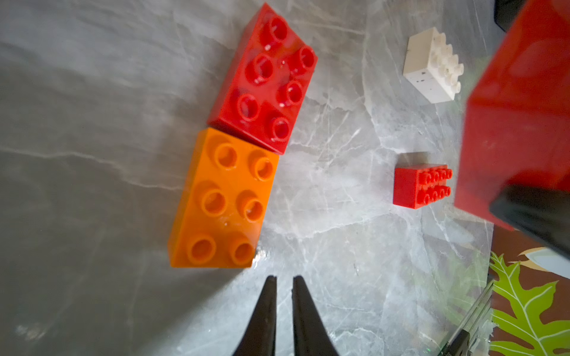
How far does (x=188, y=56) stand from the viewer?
0.083 meters

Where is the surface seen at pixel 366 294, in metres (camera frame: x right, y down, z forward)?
(0.073, 0.098, 0.176)

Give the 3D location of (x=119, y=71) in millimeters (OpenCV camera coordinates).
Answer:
(-58, -35, 71)

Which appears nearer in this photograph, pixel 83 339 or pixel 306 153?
pixel 83 339

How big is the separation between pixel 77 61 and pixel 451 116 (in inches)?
12.84

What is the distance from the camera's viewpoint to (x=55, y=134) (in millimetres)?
64

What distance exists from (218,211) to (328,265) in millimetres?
102

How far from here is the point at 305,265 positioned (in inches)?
5.16

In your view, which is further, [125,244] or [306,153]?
[306,153]

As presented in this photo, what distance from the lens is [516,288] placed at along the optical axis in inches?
17.77

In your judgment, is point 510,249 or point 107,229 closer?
point 107,229

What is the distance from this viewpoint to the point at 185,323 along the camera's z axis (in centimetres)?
9.2

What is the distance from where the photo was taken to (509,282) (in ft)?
1.505

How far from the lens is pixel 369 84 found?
150mm

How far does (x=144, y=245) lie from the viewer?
0.080m

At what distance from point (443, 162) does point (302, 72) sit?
24.1 cm

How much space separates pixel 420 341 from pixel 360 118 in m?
0.292

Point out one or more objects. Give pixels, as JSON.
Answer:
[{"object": "held red brick", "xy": [521, 116]}]
